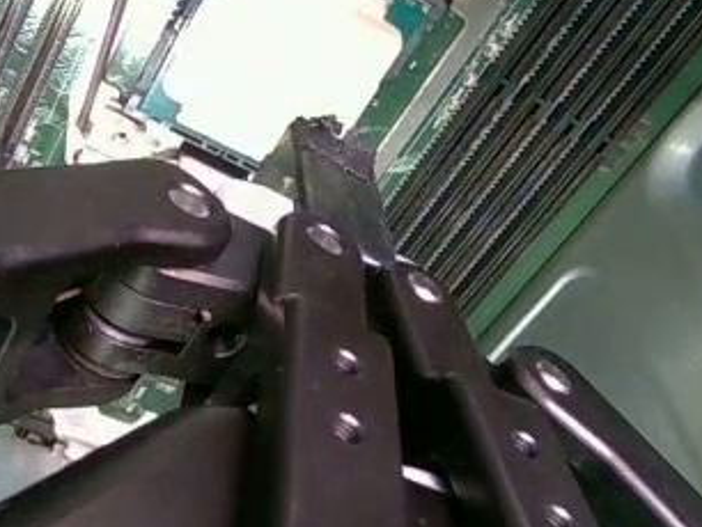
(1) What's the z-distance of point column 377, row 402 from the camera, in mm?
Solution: 94mm.
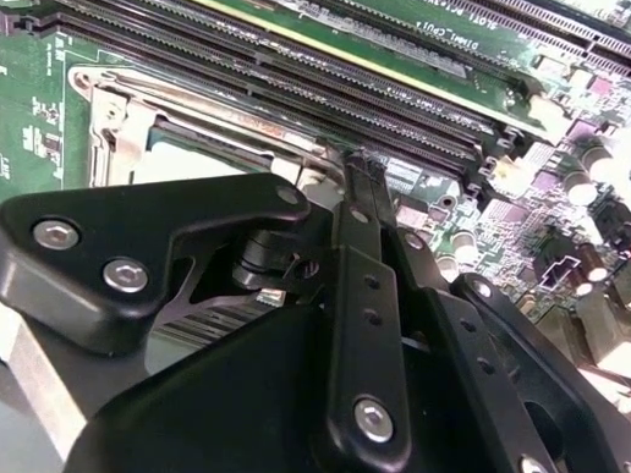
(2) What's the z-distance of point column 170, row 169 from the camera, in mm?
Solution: 162mm.
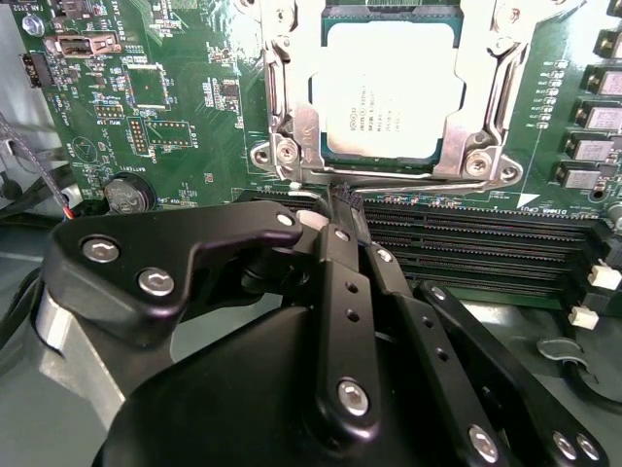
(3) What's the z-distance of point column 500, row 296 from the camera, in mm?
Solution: 170mm.
